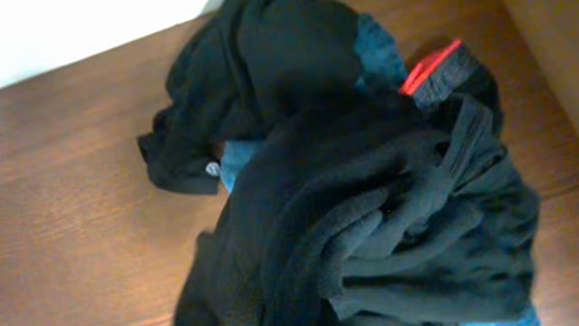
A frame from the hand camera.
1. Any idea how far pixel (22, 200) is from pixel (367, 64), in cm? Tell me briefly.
The actual distance between pixel (22, 200) and pixel (367, 64) is close to 50.3 centimetres.
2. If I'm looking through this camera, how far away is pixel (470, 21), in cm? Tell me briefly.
Looking through the camera, pixel (470, 21) is about 46.9 centimetres away.
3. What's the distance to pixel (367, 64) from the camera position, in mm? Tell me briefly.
From the lens, pixel (367, 64) is about 414 millimetres away.
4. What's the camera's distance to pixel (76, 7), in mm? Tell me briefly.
From the viewpoint of this photo, pixel (76, 7) is 401 millimetres away.
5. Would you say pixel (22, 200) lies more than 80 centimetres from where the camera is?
no
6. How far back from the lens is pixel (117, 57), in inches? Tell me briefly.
In camera coordinates, pixel (117, 57) has a depth of 19.3 inches.
